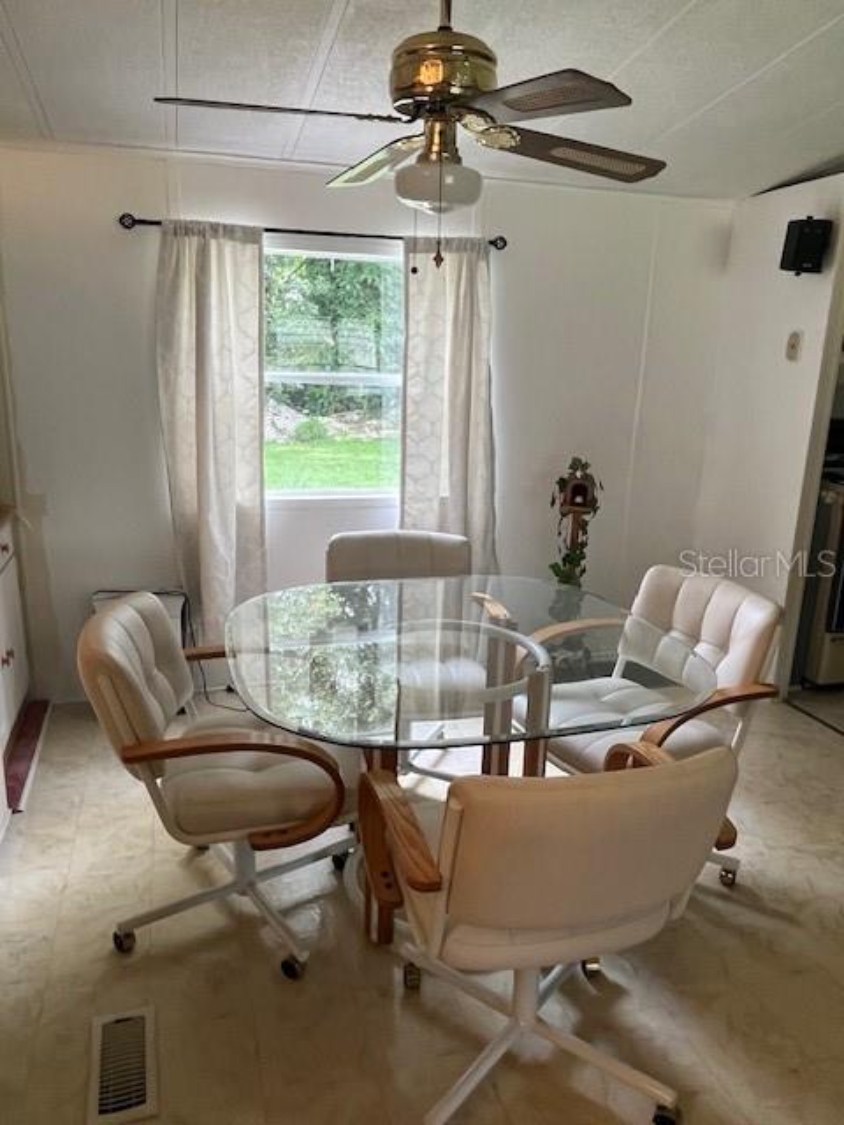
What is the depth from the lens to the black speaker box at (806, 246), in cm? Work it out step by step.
Opposite edges: (809, 215), (809, 275)
Actual size across the view ~ 25.0 cm
Apparent size = 275 - 215 = 60 px
Focal length ~ 810 px
Distance = focal length * actual size / apparent size = 810 * 25.0 / 60 = 337.5 cm
